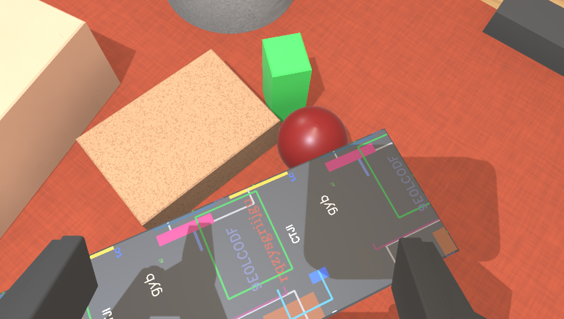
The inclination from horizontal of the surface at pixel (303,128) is 21°.
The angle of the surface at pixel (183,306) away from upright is 90°.
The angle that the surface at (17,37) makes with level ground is 0°.
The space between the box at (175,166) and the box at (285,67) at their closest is 0.4 centimetres.
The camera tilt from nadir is 22°.
